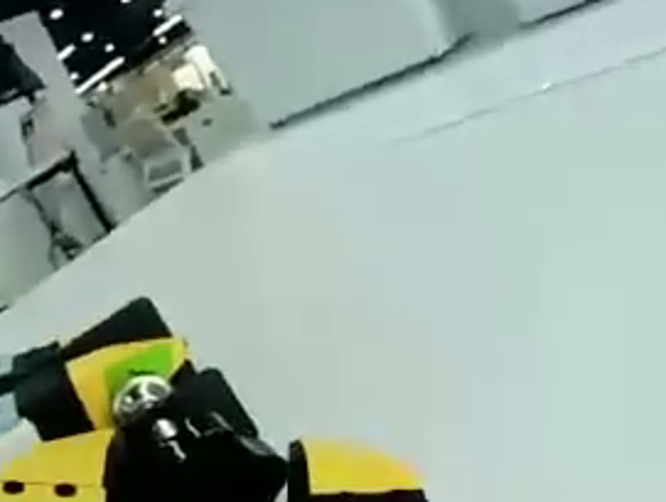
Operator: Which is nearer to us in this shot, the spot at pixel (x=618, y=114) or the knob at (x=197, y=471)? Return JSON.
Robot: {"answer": "knob at (x=197, y=471)"}
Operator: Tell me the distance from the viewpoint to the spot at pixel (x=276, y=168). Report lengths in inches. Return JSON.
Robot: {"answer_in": 21.8}
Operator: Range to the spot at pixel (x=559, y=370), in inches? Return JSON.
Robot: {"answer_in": 5.4}
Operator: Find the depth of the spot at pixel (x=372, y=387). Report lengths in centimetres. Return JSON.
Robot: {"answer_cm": 17.1}
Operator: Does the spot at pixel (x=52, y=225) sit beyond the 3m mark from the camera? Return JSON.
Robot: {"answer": false}
